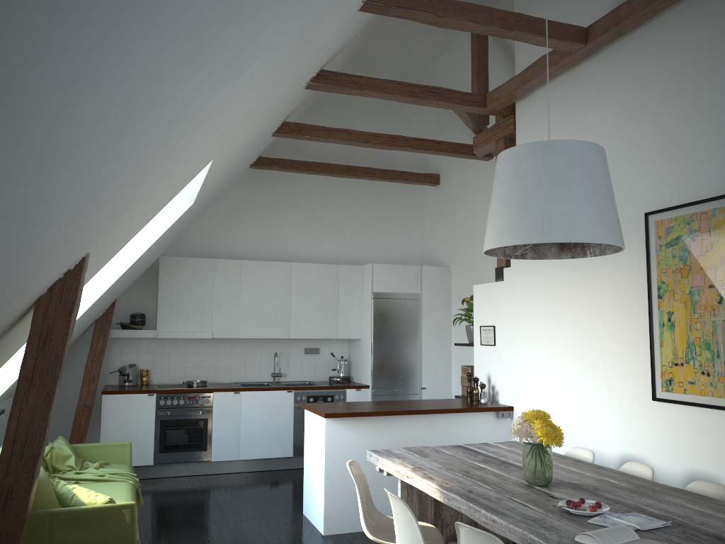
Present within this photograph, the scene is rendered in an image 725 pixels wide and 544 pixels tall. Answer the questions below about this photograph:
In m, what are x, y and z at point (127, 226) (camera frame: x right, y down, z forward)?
(-1.15, -0.22, 3.07)

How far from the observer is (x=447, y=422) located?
5.19m

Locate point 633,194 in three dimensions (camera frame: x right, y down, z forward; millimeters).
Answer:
(1793, -513, 4156)

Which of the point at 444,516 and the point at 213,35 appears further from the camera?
the point at 444,516

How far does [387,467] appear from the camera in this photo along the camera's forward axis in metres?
3.67

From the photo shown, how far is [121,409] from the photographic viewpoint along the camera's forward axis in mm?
6457

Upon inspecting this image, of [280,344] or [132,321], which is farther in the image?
[280,344]

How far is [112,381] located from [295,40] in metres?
5.51

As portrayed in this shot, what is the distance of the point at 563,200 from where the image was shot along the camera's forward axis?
293 centimetres

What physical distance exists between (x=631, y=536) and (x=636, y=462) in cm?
148

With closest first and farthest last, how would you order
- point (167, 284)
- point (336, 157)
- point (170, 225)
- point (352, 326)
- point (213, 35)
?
1. point (213, 35)
2. point (170, 225)
3. point (167, 284)
4. point (352, 326)
5. point (336, 157)

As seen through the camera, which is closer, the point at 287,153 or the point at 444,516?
the point at 444,516

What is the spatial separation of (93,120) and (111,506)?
264cm

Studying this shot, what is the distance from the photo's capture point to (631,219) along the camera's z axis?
416 cm

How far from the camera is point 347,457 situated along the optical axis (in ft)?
16.0

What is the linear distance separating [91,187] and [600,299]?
3584mm

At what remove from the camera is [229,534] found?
4.76m

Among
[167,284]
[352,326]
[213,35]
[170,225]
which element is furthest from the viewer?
[352,326]

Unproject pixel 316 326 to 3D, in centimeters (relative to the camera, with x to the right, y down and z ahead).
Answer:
(-56, 66, 753)

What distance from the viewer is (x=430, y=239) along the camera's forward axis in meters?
8.49

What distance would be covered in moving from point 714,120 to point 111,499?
396cm

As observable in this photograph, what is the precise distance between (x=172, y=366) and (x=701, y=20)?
243 inches

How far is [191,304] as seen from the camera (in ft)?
23.2
